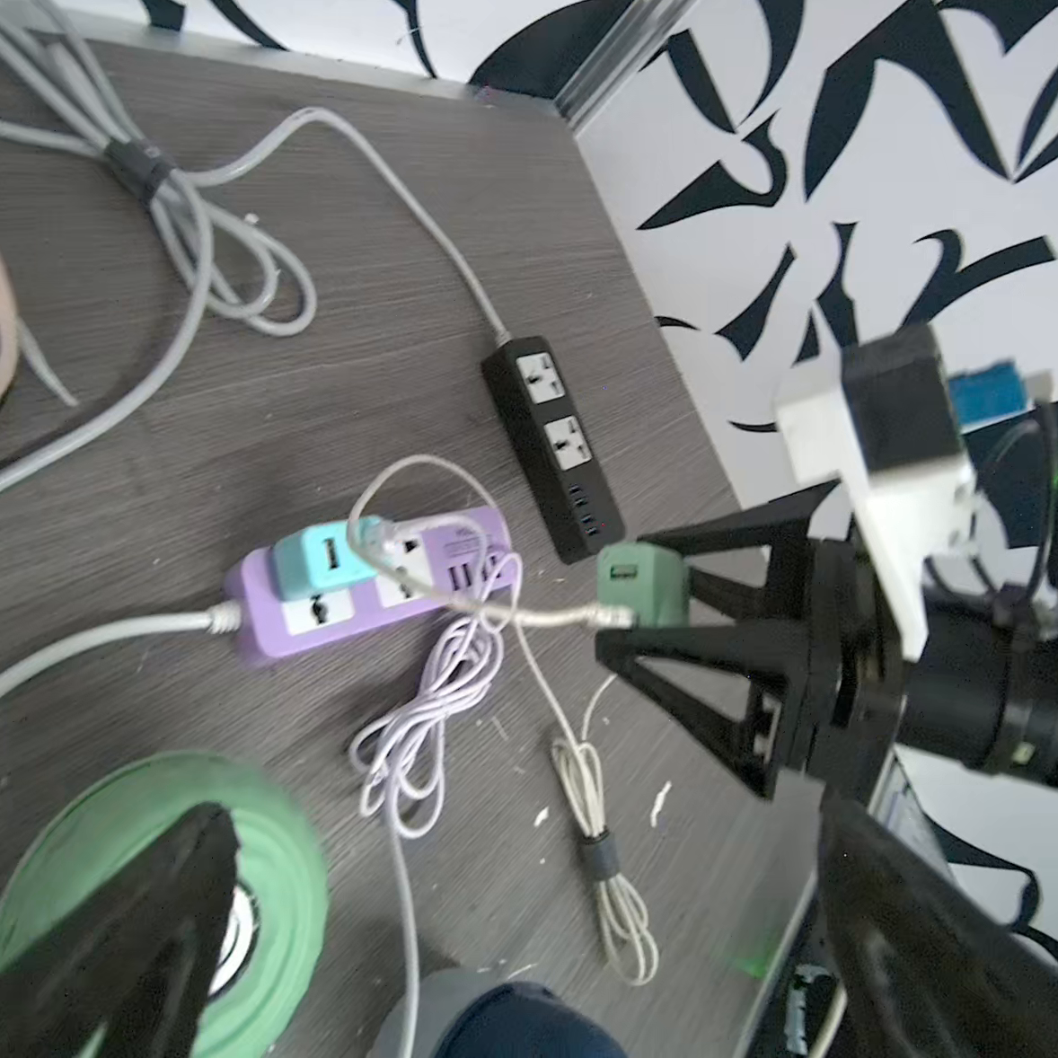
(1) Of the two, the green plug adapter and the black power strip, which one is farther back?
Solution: black power strip
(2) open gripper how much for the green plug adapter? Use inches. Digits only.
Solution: 1.2
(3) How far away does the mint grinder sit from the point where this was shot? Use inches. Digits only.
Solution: 7.0
